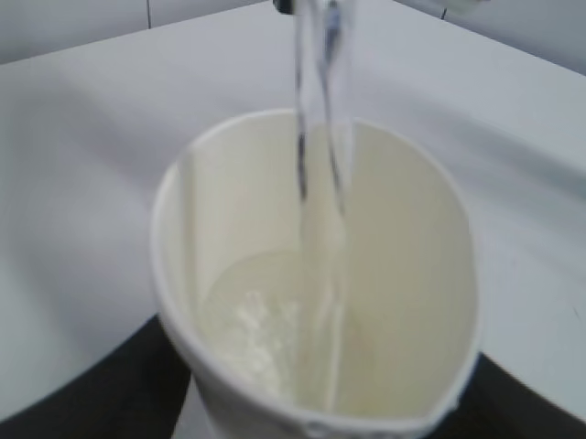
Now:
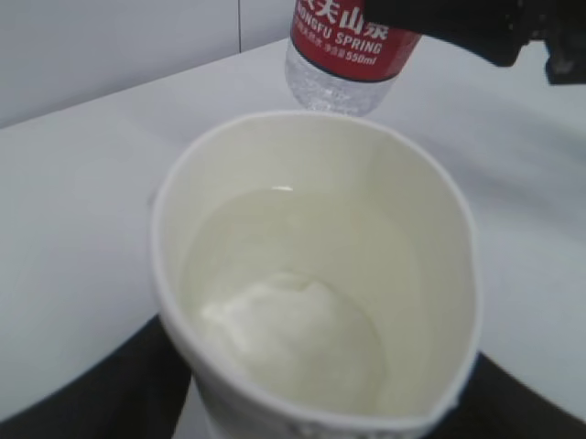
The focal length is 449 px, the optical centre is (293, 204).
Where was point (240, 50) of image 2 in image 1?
[150, 26]
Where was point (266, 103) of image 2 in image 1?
[171, 83]
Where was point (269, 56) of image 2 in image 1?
[180, 33]
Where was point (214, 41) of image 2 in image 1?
[115, 13]
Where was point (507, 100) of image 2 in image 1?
[422, 89]
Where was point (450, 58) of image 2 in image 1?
[369, 46]
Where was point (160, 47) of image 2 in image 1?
[48, 15]
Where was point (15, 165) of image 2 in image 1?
out of view
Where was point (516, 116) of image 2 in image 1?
[430, 105]
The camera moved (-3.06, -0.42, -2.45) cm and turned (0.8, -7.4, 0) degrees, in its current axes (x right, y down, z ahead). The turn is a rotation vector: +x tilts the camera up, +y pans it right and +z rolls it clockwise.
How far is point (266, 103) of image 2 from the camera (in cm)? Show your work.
Same point in image 1: (171, 83)
Lens distortion: small
Corrected for the turn = (171, 83) rotated by (-0.8, 7.4, 0) degrees = (232, 93)
Parallax in x = 232 − 266 = -34 px
Pixels from centre = 232 − 293 = -61 px
Depth = (focal length × move right − pixels from centre × move ahead) / parallax = (449 × (-3.06) − (-61) × (-2.45)) / (-34) = (-1373.94 − 149.45) / (-34) = -1523.39 / (-34) = 44.8 cm
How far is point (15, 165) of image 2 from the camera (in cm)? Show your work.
Same point in image 1: out of view, so can't triangulate
Depth ≈ 35.3 cm
